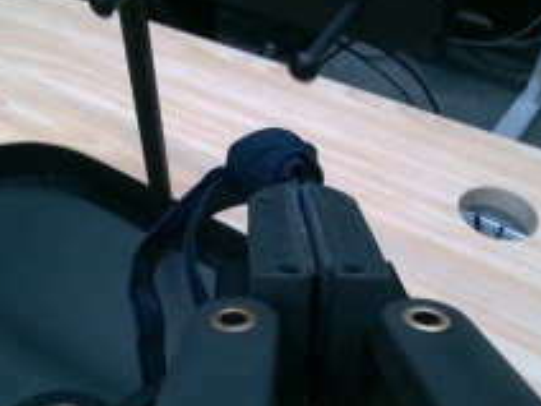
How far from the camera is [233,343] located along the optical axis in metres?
0.07

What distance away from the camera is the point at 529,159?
40.4 cm

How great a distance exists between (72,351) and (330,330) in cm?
23.4

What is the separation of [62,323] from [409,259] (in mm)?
200

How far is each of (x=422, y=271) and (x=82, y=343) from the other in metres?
0.19

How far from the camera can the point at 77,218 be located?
0.35 metres

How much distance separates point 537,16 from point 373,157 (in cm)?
165.1

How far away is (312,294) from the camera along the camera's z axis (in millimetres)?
84

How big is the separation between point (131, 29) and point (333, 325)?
18.9 centimetres

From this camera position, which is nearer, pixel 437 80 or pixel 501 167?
pixel 501 167

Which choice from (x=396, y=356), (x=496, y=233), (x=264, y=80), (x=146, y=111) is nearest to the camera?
(x=396, y=356)

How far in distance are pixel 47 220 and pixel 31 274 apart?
0.04m

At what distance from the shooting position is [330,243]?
0.09 meters

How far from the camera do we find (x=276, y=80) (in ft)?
1.56

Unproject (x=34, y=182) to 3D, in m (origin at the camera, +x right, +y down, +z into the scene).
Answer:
(-0.161, -0.014, 0.372)

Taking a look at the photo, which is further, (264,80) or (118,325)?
(264,80)

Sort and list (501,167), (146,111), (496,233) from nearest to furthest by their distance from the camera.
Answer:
1. (146,111)
2. (496,233)
3. (501,167)

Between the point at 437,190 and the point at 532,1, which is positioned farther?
the point at 532,1

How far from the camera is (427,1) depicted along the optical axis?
0.16 m

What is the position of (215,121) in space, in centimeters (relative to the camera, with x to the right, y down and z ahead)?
(-4.3, -6.4, 43.3)

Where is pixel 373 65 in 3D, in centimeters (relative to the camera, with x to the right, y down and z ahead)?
(32.0, -42.8, 174.4)

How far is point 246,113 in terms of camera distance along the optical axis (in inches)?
17.37

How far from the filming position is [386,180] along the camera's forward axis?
1.266ft
